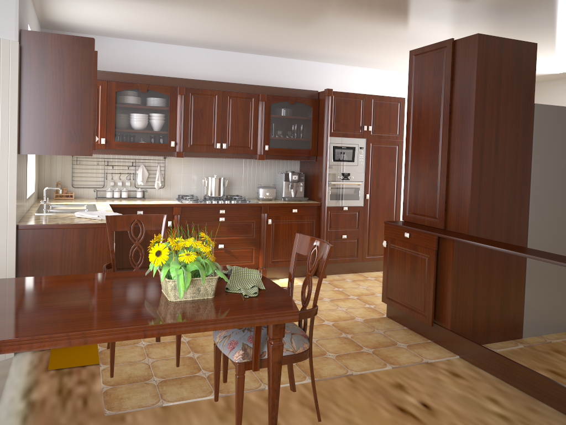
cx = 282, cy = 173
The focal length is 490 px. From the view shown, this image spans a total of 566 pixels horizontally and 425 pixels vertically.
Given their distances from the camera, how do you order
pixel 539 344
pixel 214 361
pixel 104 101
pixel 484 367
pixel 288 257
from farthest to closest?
1. pixel 288 257
2. pixel 104 101
3. pixel 539 344
4. pixel 484 367
5. pixel 214 361

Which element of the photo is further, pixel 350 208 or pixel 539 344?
pixel 350 208

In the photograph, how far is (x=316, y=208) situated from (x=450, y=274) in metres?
2.10

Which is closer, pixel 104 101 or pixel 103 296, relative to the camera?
pixel 103 296

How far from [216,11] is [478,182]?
2.40 meters

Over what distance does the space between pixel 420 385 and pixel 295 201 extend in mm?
2744

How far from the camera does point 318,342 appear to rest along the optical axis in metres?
3.44

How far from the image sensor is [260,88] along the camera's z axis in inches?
202

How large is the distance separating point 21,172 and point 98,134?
4.18 feet

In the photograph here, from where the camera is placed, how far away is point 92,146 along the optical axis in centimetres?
325

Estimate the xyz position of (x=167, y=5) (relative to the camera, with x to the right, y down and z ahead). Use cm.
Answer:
(-91, -131, 382)

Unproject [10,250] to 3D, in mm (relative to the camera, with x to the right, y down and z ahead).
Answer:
(-1676, 473, 3002)

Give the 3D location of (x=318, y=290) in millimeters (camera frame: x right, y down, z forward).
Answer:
(147, 484, 2016)

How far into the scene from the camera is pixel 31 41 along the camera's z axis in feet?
10.1

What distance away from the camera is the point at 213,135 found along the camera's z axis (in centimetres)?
494

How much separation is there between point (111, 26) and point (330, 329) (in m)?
3.31

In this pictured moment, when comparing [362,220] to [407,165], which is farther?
[362,220]

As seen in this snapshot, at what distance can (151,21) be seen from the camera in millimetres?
4292

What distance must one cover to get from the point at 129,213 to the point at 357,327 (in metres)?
2.30

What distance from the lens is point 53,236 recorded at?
3162mm

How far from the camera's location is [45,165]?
4775 millimetres

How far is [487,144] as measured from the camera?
3.43 meters

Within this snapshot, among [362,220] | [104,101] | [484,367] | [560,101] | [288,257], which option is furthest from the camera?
[560,101]
